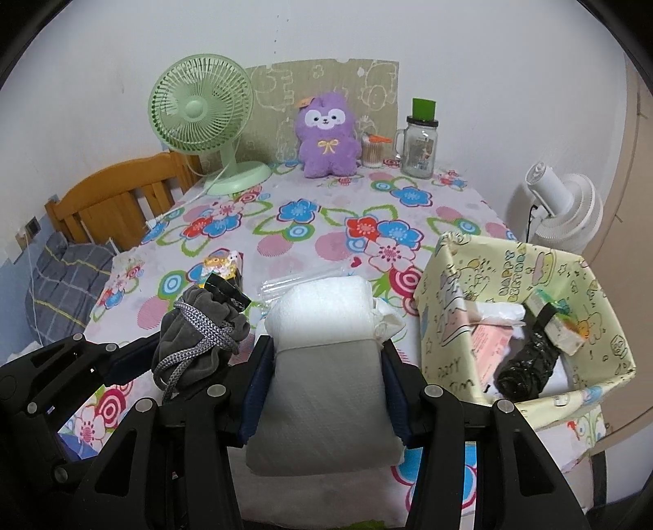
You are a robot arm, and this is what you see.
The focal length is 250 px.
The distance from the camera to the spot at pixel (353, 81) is 19.1 inches.
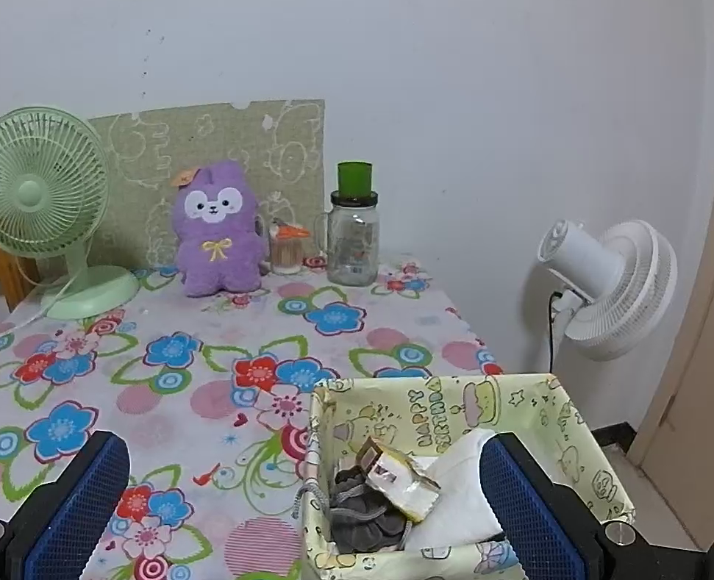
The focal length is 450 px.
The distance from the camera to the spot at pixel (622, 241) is 31.2 inches.
